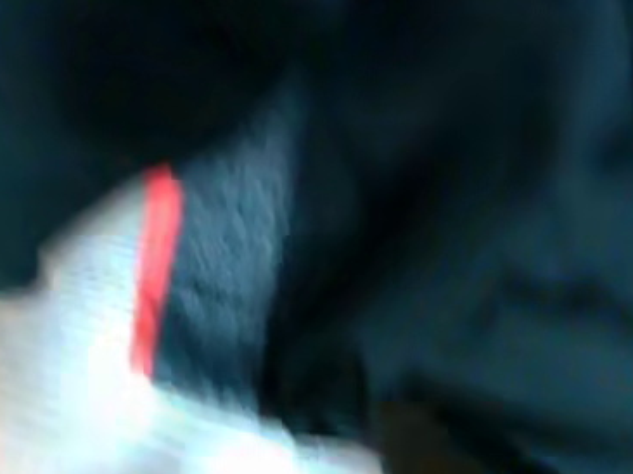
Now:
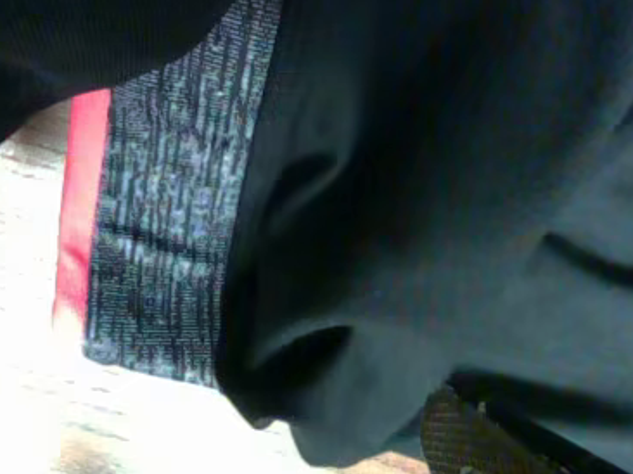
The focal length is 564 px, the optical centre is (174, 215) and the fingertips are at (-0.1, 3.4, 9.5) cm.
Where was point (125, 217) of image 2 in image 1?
[189, 278]
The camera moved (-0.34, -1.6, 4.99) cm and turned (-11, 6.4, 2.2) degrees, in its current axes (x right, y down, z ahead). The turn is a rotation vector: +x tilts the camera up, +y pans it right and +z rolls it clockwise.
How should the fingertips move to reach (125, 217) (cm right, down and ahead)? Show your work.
In image 1: (189, 278)
Lens distortion: small
Corrected for the turn = (189, 278) rotated by (11, -6.4, -2.2) degrees = (126, 170)
Parallax in y = 170 − 217 = -47 px
Pixels from centre = 170 − 215 = -45 px
Depth = (focal length × move down − pixels from centre × move ahead) ÷ parallax = (564 × (-1.6) − (-45) × 4.99) ÷ (-47) = (-902.4 − (-224.55)) ÷ (-47) = -677.85 ÷ (-47) = 14.4 cm
Right of the camera = (x − centre x) × depth ÷ focal length = (125 − 174) × 14.4 ÷ 564 = -1.3 cm
Down from the camera = (y − centre y) × depth ÷ focal length = (217 − 215) × 14.4 ÷ 564 = 0.1 cm
Offset = (right, down, depth) − fingertips = (-1.3, 0.1, 14.4) − (-0.1, 3.4, 9.5) = (-1.2, -3.3, 4.9) cm
Between the fingers? no
